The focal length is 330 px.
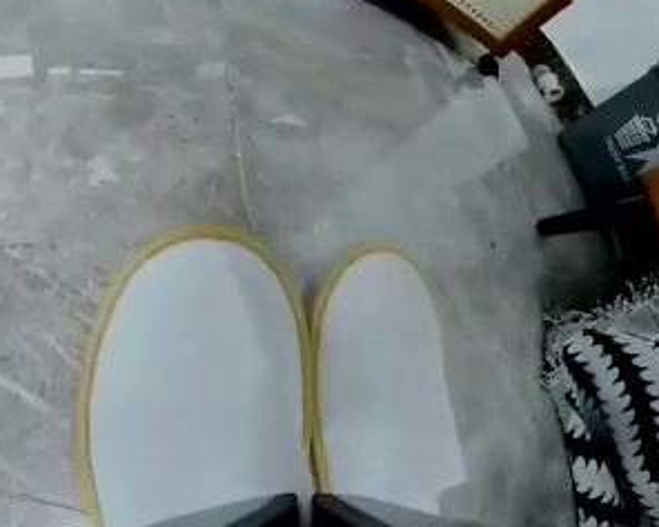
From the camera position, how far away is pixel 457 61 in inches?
19.83

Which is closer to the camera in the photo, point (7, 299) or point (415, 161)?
point (7, 299)

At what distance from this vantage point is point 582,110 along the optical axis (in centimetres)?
74.8

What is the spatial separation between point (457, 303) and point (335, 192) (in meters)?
0.133

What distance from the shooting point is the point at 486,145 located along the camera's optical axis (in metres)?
0.420

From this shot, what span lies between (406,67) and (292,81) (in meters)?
0.190

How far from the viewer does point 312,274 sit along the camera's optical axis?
7.99 inches

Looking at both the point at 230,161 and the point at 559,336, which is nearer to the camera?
the point at 230,161

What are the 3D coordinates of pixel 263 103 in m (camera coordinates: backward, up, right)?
(-0.239, 0.118, -0.046)

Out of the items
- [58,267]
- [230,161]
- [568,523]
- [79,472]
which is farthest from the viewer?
[568,523]

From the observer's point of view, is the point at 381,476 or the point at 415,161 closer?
the point at 381,476

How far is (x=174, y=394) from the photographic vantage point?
5.49 inches

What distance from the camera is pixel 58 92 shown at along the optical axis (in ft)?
0.534

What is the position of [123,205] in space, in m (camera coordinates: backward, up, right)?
(-0.160, 0.034, -0.106)

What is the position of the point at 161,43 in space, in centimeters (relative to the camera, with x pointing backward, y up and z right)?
(-21.5, 16.5, -11.7)

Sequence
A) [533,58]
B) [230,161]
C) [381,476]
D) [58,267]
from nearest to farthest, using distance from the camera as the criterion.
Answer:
[58,267]
[381,476]
[230,161]
[533,58]

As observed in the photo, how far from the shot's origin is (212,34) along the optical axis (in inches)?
9.60

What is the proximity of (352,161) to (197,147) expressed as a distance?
0.387 feet

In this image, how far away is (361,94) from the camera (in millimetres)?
309

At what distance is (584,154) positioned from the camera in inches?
25.25

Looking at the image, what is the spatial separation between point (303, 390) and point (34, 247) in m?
0.154

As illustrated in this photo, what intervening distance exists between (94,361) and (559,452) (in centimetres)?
42.4

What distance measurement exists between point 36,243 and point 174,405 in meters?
0.104
